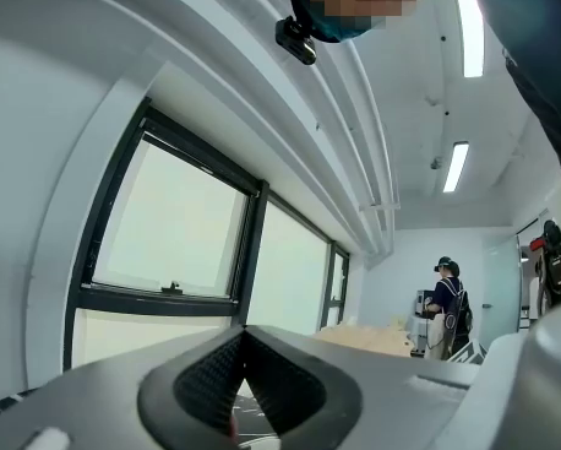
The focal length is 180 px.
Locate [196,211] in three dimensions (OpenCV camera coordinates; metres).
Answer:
(-0.467, -0.081, 0.963)

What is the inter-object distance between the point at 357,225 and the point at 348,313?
1.654 meters

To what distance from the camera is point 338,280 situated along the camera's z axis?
10.018ft

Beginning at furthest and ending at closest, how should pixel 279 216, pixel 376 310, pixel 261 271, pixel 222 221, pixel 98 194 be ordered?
pixel 376 310, pixel 279 216, pixel 261 271, pixel 222 221, pixel 98 194

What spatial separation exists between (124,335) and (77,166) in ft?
2.424

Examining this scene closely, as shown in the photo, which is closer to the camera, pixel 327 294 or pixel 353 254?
pixel 327 294

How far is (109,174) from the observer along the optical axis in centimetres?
50.9

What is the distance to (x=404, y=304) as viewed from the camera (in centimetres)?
326.7

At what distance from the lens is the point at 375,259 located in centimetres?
381.0

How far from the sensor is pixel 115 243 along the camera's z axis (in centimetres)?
59.7

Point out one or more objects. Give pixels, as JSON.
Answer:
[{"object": "person", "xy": [448, 301]}]

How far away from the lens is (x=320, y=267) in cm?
240.9

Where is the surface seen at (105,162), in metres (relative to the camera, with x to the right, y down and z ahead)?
(-0.457, -0.181, 0.348)

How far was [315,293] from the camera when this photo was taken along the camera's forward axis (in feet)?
7.457

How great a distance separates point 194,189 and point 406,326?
4.295 meters

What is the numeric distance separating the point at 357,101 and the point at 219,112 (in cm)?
69.1

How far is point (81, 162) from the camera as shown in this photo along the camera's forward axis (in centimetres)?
28.0

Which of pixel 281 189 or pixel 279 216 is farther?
pixel 279 216
